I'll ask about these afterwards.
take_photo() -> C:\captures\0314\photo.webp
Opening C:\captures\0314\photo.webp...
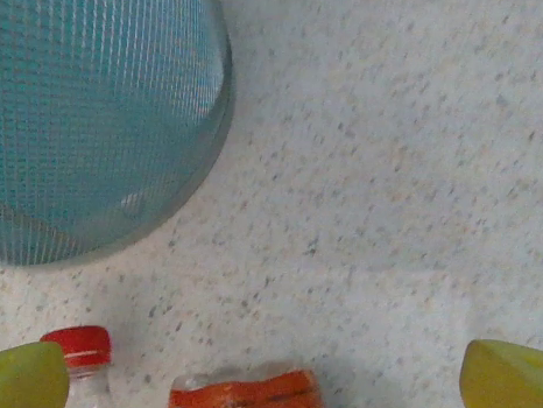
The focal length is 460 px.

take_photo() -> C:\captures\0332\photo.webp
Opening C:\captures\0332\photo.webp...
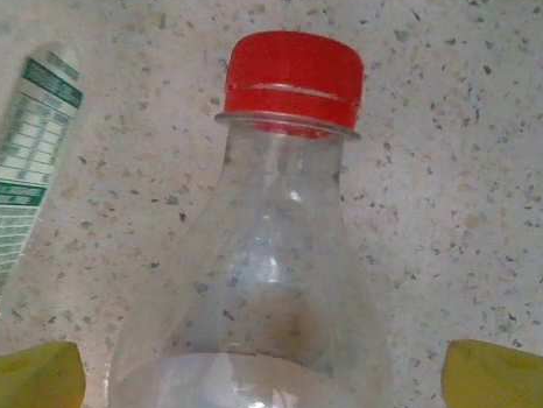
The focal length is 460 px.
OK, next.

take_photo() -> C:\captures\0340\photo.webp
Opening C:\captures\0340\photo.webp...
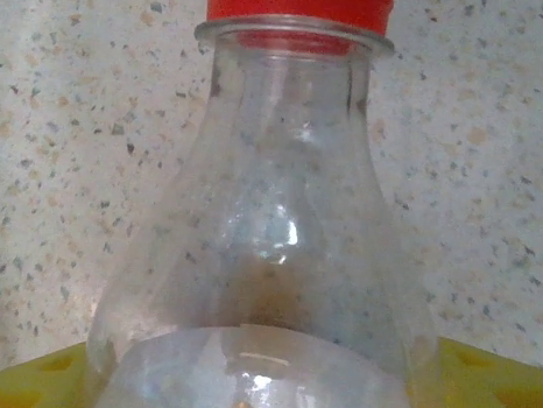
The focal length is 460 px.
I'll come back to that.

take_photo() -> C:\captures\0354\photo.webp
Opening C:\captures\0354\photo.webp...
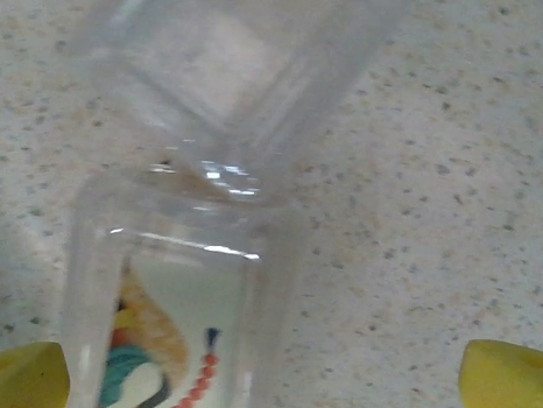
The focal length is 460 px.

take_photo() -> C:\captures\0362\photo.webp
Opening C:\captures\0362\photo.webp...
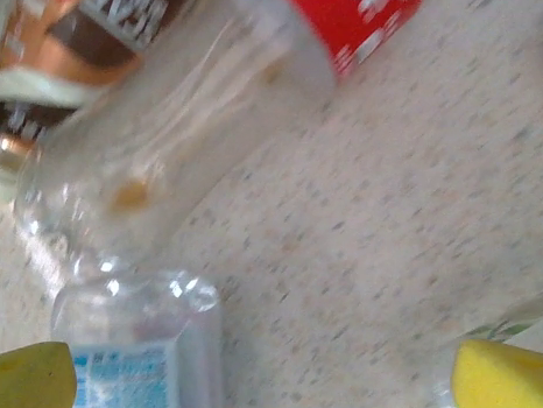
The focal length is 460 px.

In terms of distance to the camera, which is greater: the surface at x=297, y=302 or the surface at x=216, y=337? The surface at x=297, y=302.
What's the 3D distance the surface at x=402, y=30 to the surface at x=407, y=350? 144 mm.
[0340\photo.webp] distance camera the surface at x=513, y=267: 118 mm.
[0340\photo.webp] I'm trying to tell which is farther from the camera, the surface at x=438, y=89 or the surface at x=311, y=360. The surface at x=438, y=89.
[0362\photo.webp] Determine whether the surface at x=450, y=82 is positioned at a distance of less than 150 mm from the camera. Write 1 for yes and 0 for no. 0
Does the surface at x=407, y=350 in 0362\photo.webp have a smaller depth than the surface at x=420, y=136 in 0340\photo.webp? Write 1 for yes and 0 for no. 0
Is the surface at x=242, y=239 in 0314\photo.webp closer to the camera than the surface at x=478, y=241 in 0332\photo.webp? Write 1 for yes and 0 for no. 0
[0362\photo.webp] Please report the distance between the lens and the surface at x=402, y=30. 211 mm.
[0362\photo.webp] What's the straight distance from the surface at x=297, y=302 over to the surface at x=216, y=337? 43 mm.
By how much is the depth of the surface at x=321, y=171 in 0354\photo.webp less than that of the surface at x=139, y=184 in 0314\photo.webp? 41 mm.
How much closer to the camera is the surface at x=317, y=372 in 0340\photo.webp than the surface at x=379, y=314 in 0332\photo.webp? 75 mm.
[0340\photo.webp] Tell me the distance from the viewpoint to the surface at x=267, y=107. 74 mm.
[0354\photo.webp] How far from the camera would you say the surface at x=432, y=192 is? 158 mm.
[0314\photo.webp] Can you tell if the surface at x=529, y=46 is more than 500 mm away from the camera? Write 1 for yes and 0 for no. 0
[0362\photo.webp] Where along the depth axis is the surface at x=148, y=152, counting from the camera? 166 mm.
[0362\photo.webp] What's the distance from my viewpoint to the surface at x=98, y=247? 170 mm.
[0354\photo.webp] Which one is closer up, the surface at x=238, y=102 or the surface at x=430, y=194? The surface at x=238, y=102.
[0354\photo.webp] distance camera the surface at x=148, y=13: 90 mm.
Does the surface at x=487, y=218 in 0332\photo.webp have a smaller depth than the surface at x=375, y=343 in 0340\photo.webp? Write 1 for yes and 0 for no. 0
